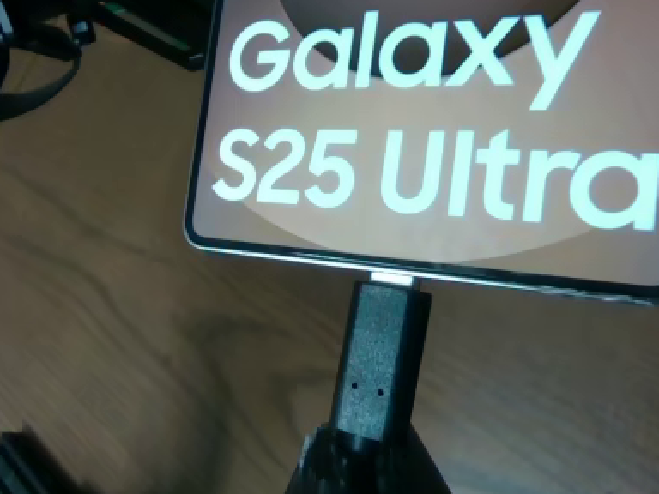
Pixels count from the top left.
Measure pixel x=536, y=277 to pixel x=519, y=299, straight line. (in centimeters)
26.2 centimeters.

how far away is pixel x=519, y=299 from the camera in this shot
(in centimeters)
31.8 centimeters.

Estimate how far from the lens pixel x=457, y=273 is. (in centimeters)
7.6 centimeters.

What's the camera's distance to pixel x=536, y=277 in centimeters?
7.1 centimeters.

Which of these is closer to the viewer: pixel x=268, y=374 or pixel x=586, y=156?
Pixel x=586, y=156.

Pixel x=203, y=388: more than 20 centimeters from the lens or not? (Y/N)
Y.

